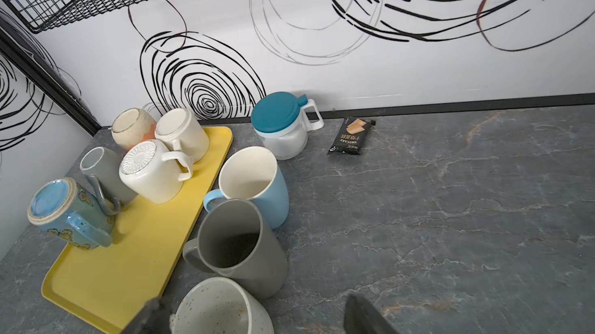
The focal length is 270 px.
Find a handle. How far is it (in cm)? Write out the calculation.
Position in the image: (96, 235)
Edges: (68, 216), (110, 244)
Size in pixels = √((110 - 68)² + (244 - 216)²) = 50 px
Actual size ≈ 8.2 cm
Depth = focal length · actual size / size in pixels = 270 · 8.2 / 50 = 44.3 cm
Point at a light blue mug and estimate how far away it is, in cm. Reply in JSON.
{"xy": [64, 210], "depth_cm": 43.9}
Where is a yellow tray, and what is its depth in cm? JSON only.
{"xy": [99, 283], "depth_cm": 46.5}
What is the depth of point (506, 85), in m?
0.41
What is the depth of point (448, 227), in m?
0.33
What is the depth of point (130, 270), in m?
0.46
